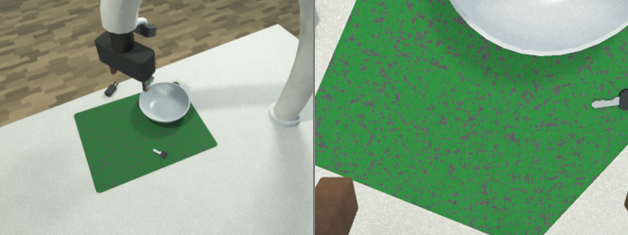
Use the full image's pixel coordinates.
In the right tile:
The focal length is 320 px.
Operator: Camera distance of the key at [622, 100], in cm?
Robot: roughly 28.9 centimetres
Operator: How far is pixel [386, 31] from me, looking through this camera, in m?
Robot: roughly 0.249 metres
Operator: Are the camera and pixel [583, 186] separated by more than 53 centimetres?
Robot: nope
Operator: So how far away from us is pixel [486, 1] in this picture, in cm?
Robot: roughly 22.6 centimetres
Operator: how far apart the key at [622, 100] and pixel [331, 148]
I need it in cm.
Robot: roughly 26.7 centimetres
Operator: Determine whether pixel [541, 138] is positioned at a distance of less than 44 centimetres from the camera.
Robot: yep
